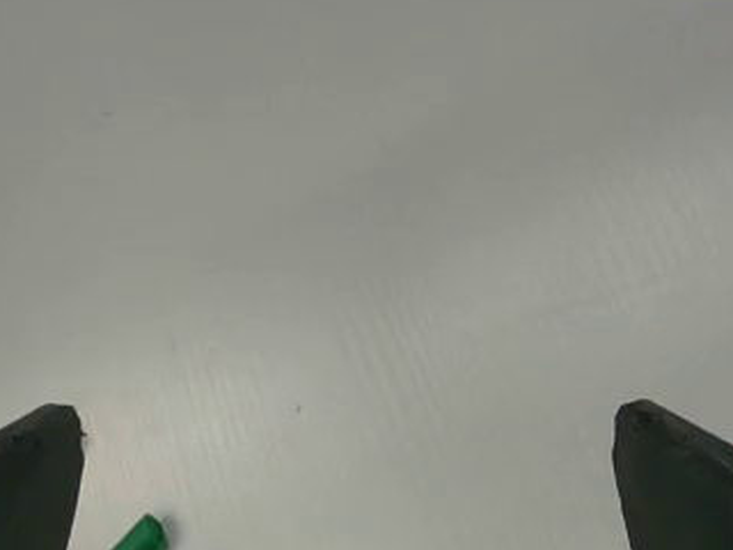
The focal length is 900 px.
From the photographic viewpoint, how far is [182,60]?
38.5 centimetres

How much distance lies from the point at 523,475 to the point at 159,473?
137 mm

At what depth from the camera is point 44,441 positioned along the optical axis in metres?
0.130

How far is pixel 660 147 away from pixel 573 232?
4.0 cm

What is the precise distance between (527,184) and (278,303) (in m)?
0.101

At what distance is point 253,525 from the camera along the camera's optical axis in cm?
31.6

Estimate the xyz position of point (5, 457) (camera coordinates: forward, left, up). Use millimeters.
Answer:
(117, 48, -24)

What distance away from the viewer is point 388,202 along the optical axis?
33.3 cm

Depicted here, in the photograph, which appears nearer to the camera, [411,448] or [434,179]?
[411,448]

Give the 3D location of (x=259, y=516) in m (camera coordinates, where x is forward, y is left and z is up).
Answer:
(0.316, 0.038, -0.086)

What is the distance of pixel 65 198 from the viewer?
388 millimetres

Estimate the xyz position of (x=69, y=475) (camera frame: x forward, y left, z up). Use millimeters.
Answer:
(141, 47, -32)

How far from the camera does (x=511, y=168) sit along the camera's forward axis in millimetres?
320

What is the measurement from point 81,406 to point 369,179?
0.479 feet

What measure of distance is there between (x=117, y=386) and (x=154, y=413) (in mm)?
21

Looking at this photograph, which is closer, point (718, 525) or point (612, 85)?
point (718, 525)

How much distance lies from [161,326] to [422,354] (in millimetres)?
108

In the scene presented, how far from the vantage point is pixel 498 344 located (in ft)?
0.998

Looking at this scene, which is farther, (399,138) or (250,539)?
(399,138)

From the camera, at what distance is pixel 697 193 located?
0.968 feet

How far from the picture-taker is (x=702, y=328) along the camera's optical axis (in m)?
0.283

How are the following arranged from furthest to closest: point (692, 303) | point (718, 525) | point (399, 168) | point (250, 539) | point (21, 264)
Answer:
point (21, 264), point (399, 168), point (250, 539), point (692, 303), point (718, 525)

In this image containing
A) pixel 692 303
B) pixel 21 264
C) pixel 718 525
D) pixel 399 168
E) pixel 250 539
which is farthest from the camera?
pixel 21 264
